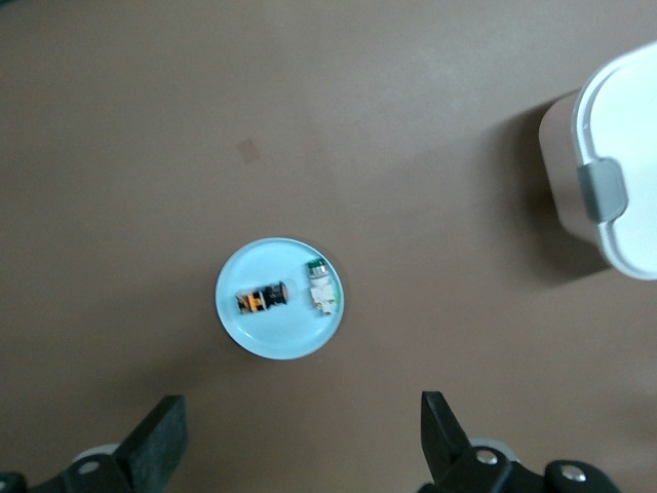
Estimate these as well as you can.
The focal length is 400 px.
In this picture, the light blue plate at (291, 331) is left of the gripper or right?
Answer: Left
how far ahead of the gripper tips is the light blue plate at (291, 331) along its axis
(in centimetres)
Answer: Around 43.1 centimeters
